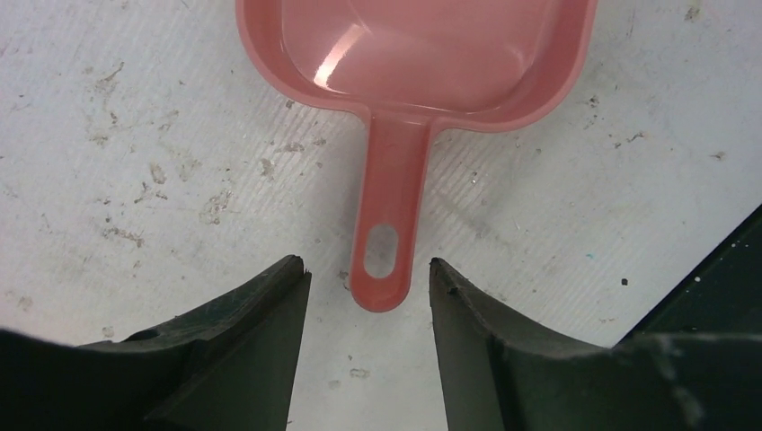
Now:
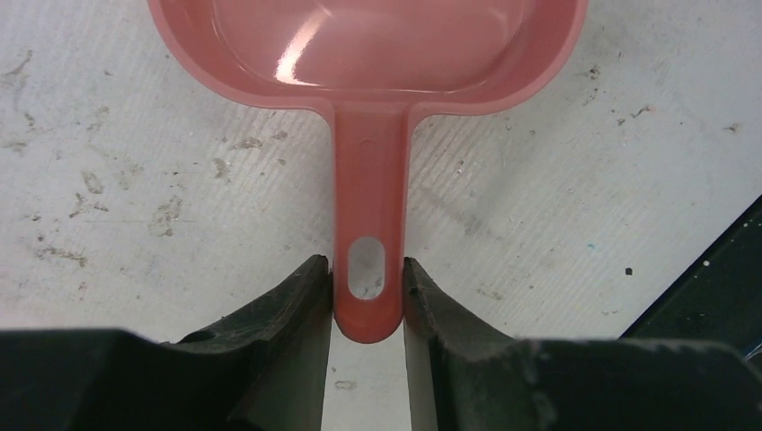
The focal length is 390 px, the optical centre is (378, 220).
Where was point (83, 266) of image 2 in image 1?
[139, 246]
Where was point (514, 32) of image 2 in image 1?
[524, 64]
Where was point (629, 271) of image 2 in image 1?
[625, 282]
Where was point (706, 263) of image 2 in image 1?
[697, 279]
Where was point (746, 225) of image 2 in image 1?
[734, 246]
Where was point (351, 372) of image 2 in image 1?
[366, 361]
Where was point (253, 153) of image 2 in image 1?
[295, 156]
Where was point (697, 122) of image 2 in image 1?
[686, 149]
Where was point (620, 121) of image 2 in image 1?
[616, 145]
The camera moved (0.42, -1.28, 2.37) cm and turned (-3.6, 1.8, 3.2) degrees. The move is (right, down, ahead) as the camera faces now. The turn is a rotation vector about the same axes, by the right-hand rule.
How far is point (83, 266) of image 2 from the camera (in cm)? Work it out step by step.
Match in image 1: (139, 246)
Lens distortion: small
Without the rotation = (139, 246) rotated by (3.6, -1.8, -3.2) degrees = (124, 236)
Disparity in x = 124 - 83 = 41 px
Pixels from centre = 124 - 378 = -254 px
Depth = (focal length · move right - pixels from centre · move ahead) / disparity = (390 · 0.42 - (-254) · 2.37) / 41 = (163.8 - (-601.98)) / 41 = 765.78 / 41 = 18.7 cm
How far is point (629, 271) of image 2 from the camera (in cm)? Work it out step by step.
Match in image 1: (625, 282)
Lens distortion: small
Without the rotation = (625, 282) rotated by (3.6, -1.8, -3.2) degrees = (609, 243)
Disparity in y = 243 - 271 = -28 px
Pixels from centre = 243 - 220 = 23 px
Depth = (focal length · move down - pixels from centre · move ahead) / disparity = (390 · (-1.28) - 23 · 2.37) / (-28) = (-499.2 - 54.51) / (-28) = -553.71 / (-28) = 19.8 cm
